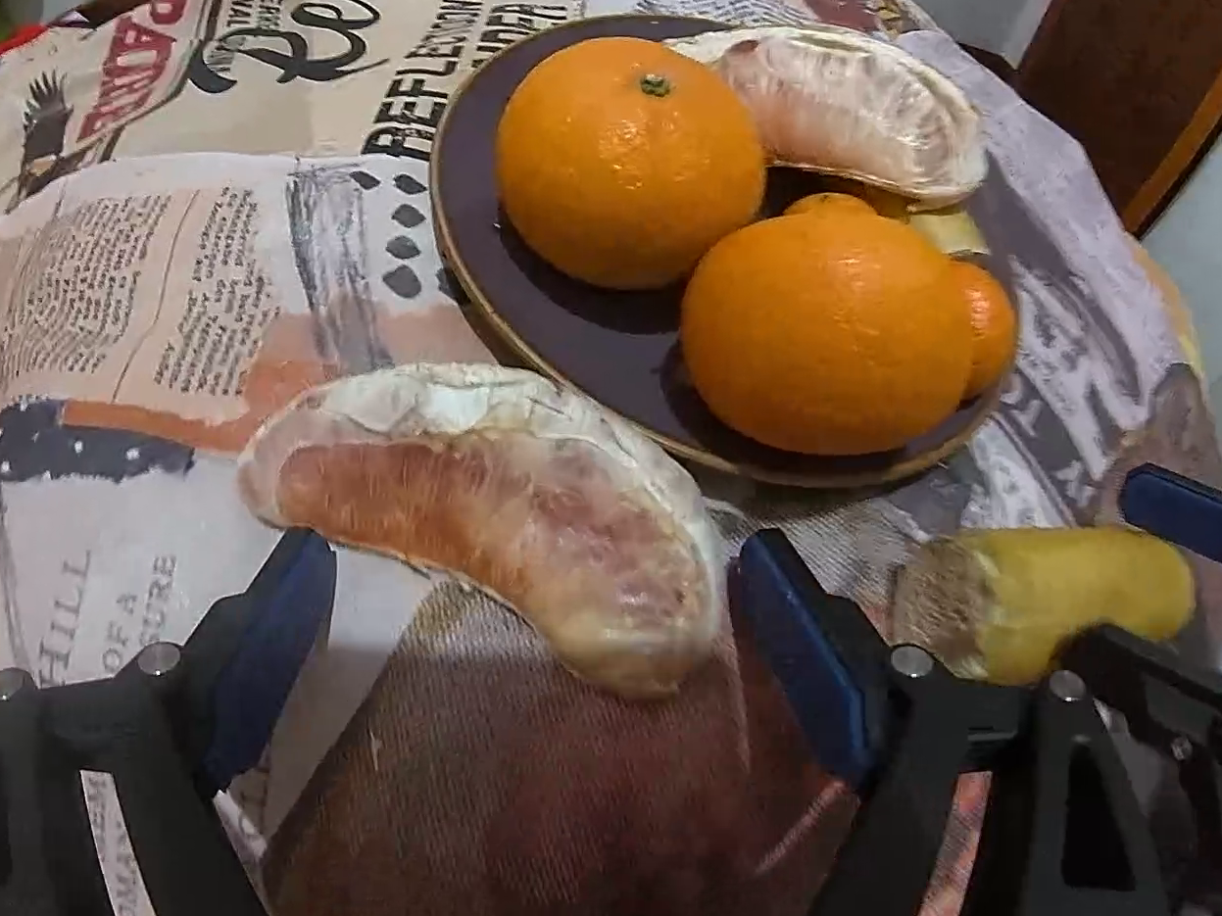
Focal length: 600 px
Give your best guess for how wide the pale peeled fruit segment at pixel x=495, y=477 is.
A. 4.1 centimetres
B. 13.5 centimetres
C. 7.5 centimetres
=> A. 4.1 centimetres
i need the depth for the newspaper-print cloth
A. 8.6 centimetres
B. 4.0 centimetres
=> A. 8.6 centimetres
